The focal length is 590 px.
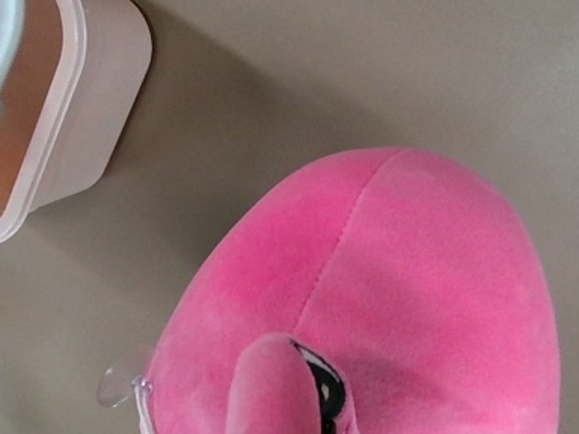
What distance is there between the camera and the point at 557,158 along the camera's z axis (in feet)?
1.47

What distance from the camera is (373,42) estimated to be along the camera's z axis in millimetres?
480

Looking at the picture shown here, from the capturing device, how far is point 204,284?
0.661 ft

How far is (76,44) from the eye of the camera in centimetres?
40.4

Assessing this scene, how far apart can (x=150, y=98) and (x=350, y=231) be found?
415mm

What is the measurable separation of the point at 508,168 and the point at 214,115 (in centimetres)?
26.3

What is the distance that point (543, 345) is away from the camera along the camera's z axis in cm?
19.1

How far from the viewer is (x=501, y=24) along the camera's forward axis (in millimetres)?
444

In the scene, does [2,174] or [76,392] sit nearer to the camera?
[2,174]

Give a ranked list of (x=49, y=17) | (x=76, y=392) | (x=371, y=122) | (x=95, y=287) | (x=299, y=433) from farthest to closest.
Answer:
1. (x=76, y=392)
2. (x=95, y=287)
3. (x=371, y=122)
4. (x=49, y=17)
5. (x=299, y=433)

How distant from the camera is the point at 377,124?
0.49 meters

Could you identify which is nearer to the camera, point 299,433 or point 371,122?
point 299,433

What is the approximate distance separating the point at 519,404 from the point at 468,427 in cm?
2.1

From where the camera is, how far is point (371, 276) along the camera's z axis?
186 millimetres

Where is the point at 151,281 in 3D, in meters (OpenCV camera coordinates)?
(-0.140, 0.066, 0.605)

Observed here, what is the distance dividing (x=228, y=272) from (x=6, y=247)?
549 mm

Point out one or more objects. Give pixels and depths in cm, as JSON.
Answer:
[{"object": "toy", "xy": [431, 311], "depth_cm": 18.2}, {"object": "tub", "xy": [85, 100], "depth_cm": 45.7}]

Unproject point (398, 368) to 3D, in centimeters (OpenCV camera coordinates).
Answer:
(3.3, 4.6, 17.3)
